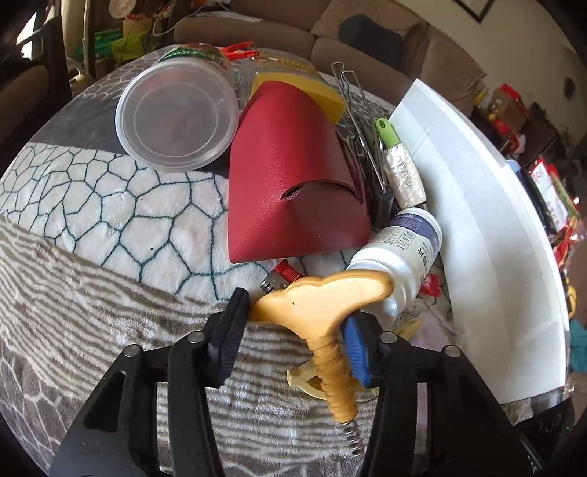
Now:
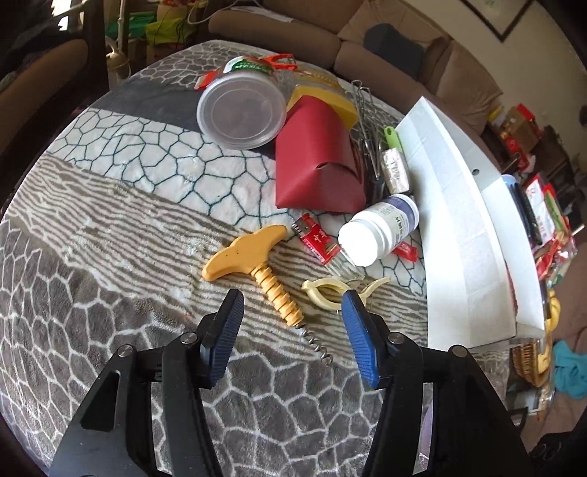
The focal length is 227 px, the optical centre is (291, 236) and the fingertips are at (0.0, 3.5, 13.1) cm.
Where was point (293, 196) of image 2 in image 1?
[254, 243]
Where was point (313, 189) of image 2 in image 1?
[287, 226]
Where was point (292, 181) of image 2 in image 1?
[250, 219]
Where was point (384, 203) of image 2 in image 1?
[397, 227]
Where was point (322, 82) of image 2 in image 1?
[292, 67]
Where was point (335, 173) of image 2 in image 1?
[320, 195]
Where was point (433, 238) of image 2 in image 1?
[460, 262]
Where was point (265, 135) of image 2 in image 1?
[214, 147]
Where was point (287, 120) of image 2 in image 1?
[241, 119]
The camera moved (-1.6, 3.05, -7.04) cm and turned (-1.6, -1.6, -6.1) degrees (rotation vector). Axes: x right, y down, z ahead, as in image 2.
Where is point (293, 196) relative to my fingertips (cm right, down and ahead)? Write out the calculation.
Match in image 1: (254, 243)
Lens distortion: small
With the camera's turn undone = (254, 243) rotated by (1.6, 1.6, 6.1) degrees = (260, 233)
Shift in y = 233 − 196 = 37 px
Pixels from centre = 233 − 236 = -3 px
Depth = (focal length × move down − pixels from centre × move ahead) ÷ shift = (227 × 3.05 − (-3) × (-7.04)) ÷ 37 = (692.35 − 21.12) ÷ 37 = 671.23 ÷ 37 = 18.1 cm
Right of the camera = (x − centre x) × depth ÷ focal length = (293 − 291) × 18.1 ÷ 227 = 0.2 cm
Down from the camera = (y − centre y) × depth ÷ focal length = (196 − 236) × 18.1 ÷ 227 = -3.2 cm
Offset = (right, down, depth) − fingertips = (0.2, -3.2, 18.1) − (0.0, 3.5, 13.1) = (0.2, -6.7, 5.0) cm
Is that point where the fingertips would close? no
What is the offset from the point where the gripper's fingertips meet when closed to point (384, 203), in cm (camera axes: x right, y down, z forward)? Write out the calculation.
Match in image 1: (397, 227)
Lens distortion: too large to triangulate
Depth ≈ 20.4 cm
Right of the camera ≈ 8.9 cm
Down from the camera ≈ -3.2 cm
Offset = (right, down, depth) − fingertips = (8.9, -3.2, 20.4) − (0.0, 3.5, 13.1) = (8.9, -6.7, 7.3) cm
Is that point where the fingertips would close? no
